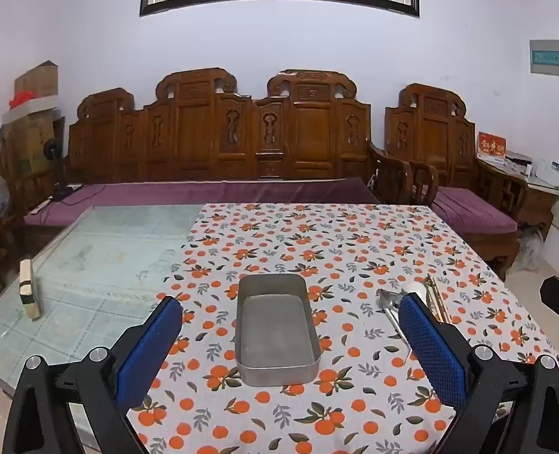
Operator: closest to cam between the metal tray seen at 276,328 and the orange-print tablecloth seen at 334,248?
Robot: Closer: the metal tray
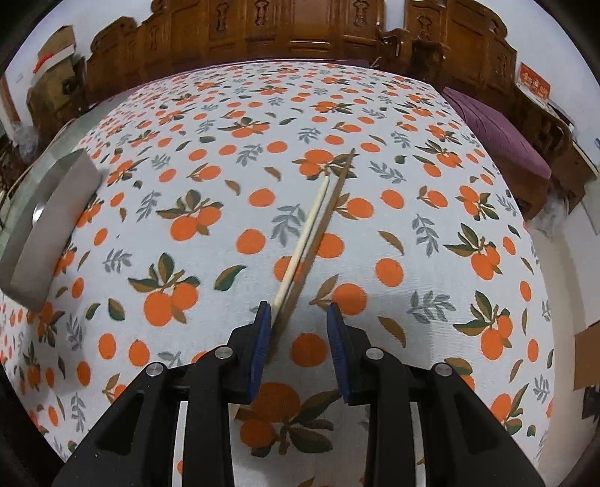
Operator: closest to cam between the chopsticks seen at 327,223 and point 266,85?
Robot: Closer: the chopsticks seen at 327,223
